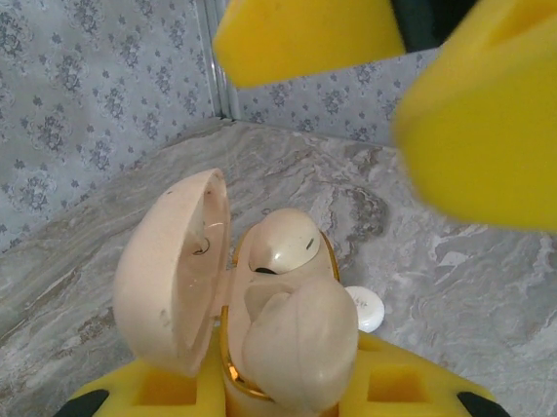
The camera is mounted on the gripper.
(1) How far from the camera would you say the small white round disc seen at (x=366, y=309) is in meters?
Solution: 0.352 metres.
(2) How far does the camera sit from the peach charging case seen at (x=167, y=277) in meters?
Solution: 0.061 metres.
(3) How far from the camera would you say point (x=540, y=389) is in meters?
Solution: 0.303 metres.
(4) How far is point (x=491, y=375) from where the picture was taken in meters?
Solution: 0.314 metres.
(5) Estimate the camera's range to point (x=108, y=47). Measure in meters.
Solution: 0.576 metres.
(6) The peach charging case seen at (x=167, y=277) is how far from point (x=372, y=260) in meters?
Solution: 0.390 metres.
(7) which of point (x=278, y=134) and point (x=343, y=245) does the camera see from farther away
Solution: Point (x=278, y=134).
